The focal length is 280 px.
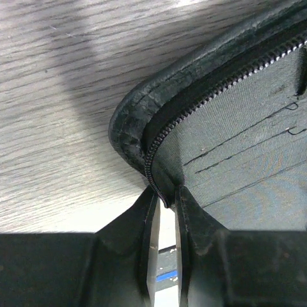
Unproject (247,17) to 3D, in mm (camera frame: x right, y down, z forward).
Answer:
(30, -43, 86)

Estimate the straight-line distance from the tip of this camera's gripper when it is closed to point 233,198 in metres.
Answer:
0.05

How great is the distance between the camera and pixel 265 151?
0.457 ft

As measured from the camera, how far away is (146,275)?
0.08 meters

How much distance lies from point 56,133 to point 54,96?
1.7 centimetres

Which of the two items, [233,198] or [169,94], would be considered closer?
[169,94]

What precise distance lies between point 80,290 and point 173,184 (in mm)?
108

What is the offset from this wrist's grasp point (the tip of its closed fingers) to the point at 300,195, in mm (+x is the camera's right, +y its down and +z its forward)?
(94, 10, 33)

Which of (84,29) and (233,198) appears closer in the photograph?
(84,29)

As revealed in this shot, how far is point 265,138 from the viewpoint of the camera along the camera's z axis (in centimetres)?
13.2

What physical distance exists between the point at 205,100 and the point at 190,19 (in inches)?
1.00

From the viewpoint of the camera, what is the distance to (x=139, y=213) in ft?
0.32

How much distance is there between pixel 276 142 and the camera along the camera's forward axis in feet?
0.44

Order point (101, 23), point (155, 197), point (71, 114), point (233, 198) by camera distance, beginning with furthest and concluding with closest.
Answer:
point (233, 198)
point (155, 197)
point (71, 114)
point (101, 23)

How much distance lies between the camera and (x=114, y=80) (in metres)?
0.09

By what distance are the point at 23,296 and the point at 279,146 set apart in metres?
0.14

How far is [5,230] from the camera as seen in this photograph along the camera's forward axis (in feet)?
0.48

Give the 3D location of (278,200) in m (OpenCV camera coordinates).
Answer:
(0.084, 0.032, 0.180)

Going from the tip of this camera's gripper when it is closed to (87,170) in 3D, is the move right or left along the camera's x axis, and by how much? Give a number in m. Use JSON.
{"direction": "left", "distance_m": 0.036}

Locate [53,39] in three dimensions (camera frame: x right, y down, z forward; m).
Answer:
(-0.028, -0.032, 0.078)

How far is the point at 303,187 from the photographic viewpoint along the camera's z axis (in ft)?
0.58

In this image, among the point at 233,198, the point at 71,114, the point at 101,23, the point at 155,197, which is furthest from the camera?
the point at 233,198

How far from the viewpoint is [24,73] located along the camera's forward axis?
0.08 m

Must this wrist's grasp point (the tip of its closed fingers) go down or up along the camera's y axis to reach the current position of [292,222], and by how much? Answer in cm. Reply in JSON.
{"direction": "down", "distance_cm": 3.5}

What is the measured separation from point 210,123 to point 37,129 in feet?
0.22

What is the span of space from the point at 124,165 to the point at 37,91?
0.05 m

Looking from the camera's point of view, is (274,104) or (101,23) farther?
(274,104)
